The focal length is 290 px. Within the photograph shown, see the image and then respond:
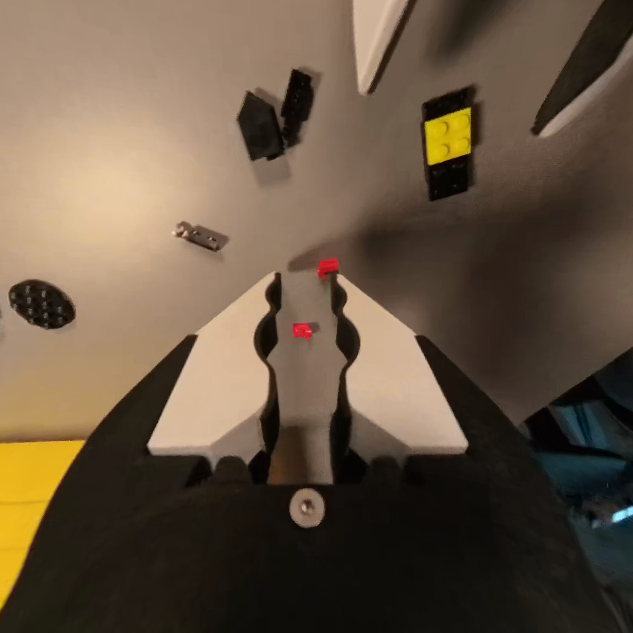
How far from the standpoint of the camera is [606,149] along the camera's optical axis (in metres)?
0.128

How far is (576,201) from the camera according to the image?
14.0 centimetres

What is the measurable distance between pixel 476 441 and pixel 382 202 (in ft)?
0.362

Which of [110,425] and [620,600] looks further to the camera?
[620,600]

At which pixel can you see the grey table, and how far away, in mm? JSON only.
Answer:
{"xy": [112, 184], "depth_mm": 134}

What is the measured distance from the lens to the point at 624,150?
0.419 feet

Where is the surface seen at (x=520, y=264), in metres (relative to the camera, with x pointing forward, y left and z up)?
(0.158, -0.108, 0.029)

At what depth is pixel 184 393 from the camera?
7.5 cm

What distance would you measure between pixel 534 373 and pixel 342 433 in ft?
0.461

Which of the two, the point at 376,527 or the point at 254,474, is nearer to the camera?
the point at 376,527

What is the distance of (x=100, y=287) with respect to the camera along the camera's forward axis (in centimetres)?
16.4

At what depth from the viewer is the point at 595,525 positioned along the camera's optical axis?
5.731 ft

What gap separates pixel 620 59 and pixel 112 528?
137 millimetres

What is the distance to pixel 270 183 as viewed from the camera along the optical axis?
0.442 ft

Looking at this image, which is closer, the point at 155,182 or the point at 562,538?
the point at 562,538

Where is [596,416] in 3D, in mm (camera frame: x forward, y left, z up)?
(737, -675, -239)

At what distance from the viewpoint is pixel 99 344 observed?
0.188 meters

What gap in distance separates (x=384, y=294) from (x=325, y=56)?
110mm
